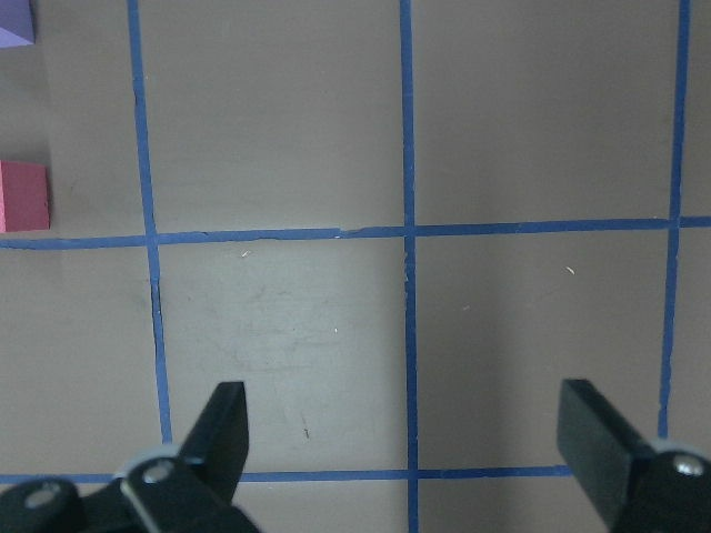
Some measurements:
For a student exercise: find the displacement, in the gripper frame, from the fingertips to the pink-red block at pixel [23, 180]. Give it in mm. Left: 316mm, then up: 50mm, then forward: 303mm.
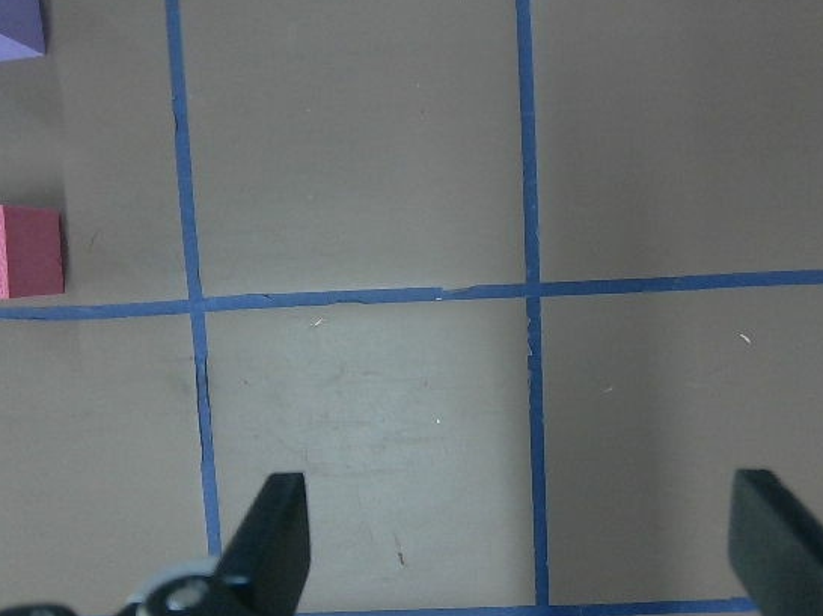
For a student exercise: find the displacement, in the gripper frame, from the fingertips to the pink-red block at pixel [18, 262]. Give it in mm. Left: 313mm, then up: 9mm, then forward: 302mm.
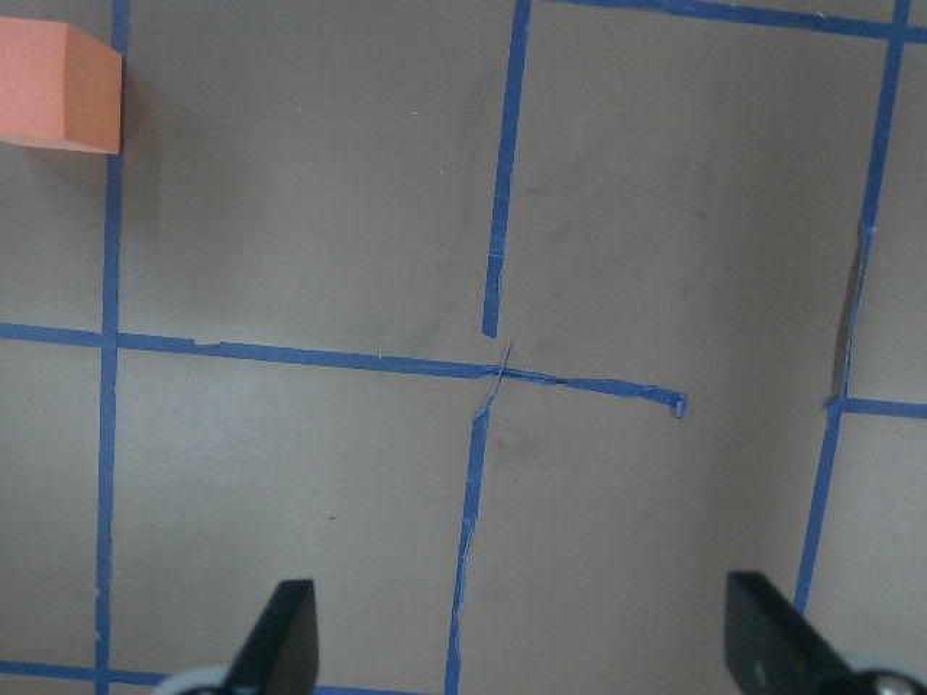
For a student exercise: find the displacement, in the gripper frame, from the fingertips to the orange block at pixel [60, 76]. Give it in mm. Left: 230mm, then up: 182mm, then forward: 212mm.
